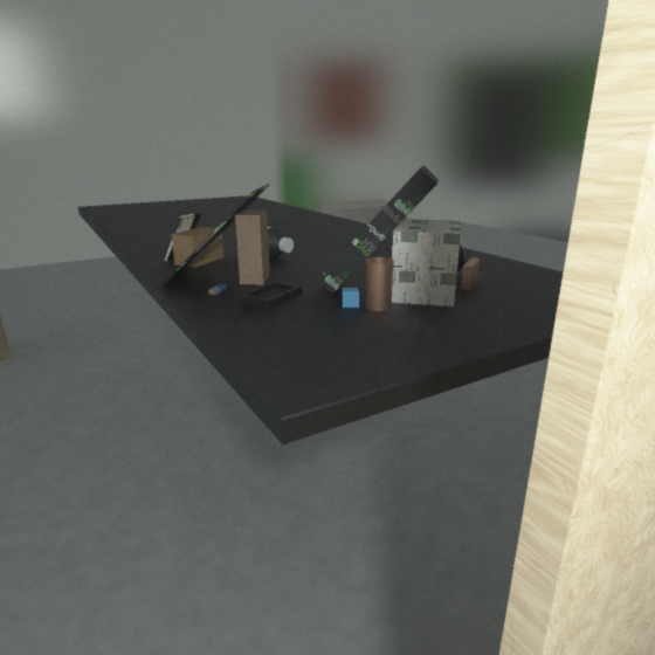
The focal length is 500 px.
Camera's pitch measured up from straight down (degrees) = 69
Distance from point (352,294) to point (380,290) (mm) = 44
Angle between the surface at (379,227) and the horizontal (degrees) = 90
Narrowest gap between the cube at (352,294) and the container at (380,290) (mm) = 9
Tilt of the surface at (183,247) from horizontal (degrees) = 90
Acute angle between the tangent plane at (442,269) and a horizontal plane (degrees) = 90
